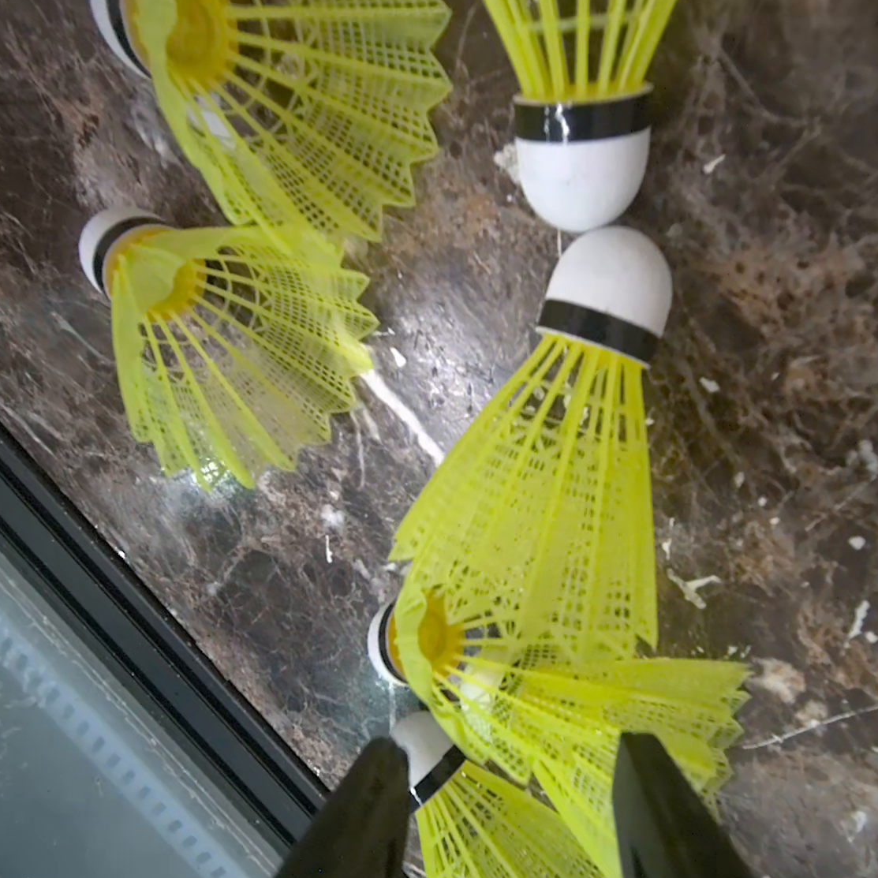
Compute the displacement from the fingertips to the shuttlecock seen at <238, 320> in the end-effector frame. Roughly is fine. Left: 0.09 m, up: 0.05 m, forward: 0.10 m
